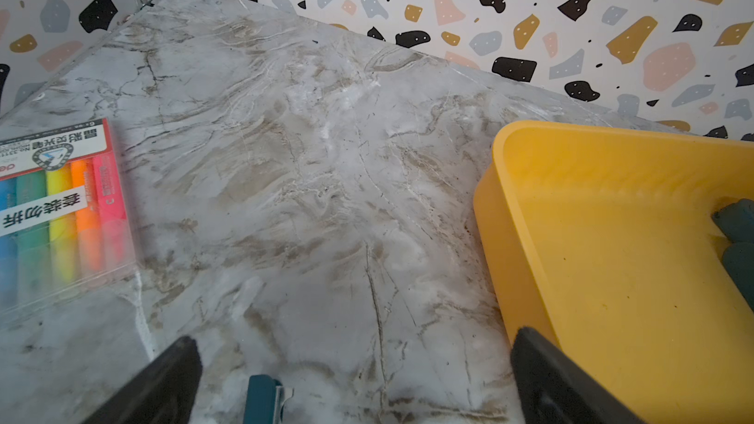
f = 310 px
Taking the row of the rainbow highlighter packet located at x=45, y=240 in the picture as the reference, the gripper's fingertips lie below it.
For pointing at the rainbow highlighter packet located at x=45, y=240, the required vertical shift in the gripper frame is down.
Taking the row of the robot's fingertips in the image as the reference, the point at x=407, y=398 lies below it.
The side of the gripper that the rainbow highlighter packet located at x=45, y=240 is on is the left.
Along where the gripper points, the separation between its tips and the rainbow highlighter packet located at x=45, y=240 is 9.9 centimetres.
